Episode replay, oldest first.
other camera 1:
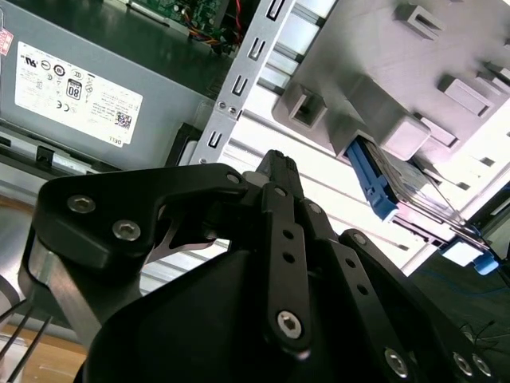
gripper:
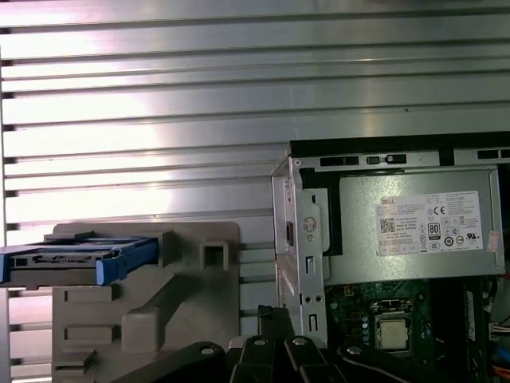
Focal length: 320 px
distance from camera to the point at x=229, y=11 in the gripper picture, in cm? 38.8 cm
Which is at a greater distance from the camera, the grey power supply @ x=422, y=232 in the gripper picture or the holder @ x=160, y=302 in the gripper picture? The holder
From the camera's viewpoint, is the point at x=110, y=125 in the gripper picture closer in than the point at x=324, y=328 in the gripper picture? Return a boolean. False
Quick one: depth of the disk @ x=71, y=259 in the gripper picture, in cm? 22.3 cm
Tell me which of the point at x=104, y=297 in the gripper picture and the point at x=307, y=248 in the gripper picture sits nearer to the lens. The point at x=307, y=248 in the gripper picture
